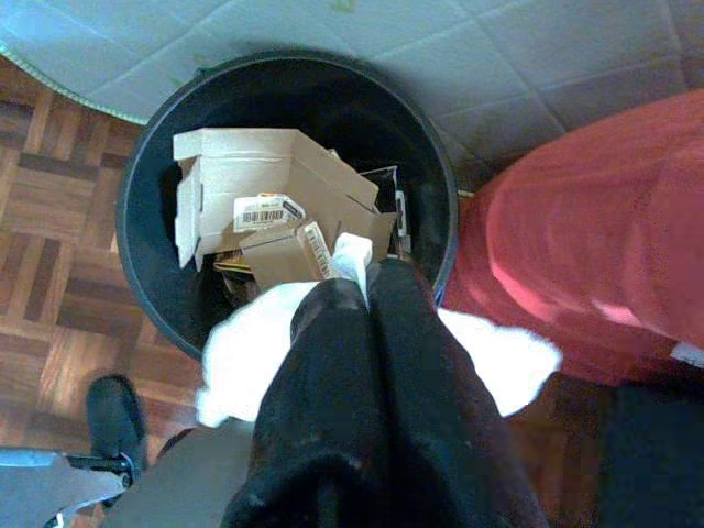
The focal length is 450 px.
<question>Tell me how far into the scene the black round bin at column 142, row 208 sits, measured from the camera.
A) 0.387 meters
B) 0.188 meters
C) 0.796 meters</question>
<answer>A)</answer>
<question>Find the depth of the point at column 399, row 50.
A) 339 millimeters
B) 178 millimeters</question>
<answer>A)</answer>
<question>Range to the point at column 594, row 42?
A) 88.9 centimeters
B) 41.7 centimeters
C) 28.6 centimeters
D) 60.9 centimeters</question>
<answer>C)</answer>
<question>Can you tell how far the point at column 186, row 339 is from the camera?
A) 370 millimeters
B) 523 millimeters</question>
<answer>A)</answer>
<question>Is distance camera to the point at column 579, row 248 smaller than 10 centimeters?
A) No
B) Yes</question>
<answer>A)</answer>
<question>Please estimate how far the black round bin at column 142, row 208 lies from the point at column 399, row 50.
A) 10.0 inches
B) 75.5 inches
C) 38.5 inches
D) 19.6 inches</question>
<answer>A)</answer>
